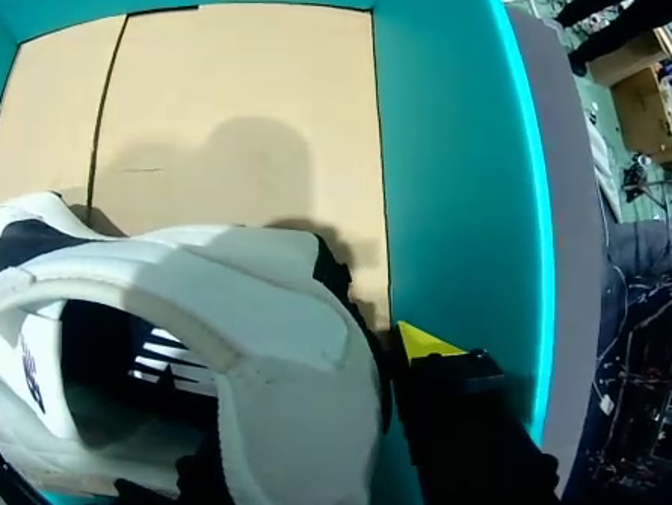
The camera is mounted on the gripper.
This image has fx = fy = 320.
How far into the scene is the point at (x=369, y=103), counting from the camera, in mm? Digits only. 211
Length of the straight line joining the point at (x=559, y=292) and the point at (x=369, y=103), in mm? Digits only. 248
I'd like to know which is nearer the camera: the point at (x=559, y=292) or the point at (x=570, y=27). point at (x=559, y=292)
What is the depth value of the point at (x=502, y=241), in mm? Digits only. 101
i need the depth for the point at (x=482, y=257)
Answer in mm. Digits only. 113
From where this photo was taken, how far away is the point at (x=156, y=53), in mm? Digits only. 178
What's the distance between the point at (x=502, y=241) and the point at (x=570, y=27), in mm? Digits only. 2332
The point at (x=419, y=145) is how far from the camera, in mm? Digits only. 158
